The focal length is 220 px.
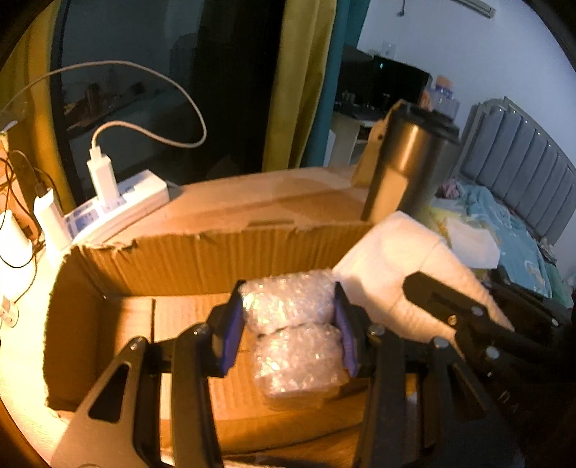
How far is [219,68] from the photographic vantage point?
1.771ft

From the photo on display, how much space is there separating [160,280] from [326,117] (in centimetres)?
86.7

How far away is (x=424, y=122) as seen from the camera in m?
0.163

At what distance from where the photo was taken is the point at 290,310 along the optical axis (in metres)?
0.095

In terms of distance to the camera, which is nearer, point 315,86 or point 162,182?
point 162,182

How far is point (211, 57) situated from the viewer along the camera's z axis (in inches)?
19.62

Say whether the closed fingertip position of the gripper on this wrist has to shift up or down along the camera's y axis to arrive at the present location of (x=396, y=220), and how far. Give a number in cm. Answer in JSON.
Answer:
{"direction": "up", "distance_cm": 4.3}

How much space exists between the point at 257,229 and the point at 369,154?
18.1cm

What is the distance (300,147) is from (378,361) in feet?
2.806

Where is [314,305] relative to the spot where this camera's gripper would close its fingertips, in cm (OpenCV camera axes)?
(1.3, -0.2, -3.3)

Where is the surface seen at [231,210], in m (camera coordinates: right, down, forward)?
(-0.070, -0.029, 0.276)

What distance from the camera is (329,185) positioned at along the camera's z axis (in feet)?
1.153

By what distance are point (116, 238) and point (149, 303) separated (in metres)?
0.113

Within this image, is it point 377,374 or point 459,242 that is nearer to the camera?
point 377,374

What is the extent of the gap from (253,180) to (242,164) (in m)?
0.572

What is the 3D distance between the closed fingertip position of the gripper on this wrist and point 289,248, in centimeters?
4.5

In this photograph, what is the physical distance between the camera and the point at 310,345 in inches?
3.27

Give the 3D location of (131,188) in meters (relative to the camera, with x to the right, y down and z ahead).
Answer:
(-0.209, -0.061, 0.240)

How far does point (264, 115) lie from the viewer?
76.1cm

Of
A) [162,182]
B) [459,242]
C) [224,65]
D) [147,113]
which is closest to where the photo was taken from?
[459,242]

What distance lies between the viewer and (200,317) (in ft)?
0.534

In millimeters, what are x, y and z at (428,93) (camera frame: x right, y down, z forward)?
(209, -206, 225)

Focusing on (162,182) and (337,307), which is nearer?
(337,307)

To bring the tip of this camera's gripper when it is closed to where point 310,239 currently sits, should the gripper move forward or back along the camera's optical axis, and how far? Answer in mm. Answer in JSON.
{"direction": "forward", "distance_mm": 38}

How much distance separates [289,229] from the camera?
15.8 centimetres

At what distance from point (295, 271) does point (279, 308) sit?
92mm

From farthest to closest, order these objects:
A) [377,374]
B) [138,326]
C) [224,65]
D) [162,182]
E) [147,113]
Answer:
1. [224,65]
2. [147,113]
3. [162,182]
4. [138,326]
5. [377,374]
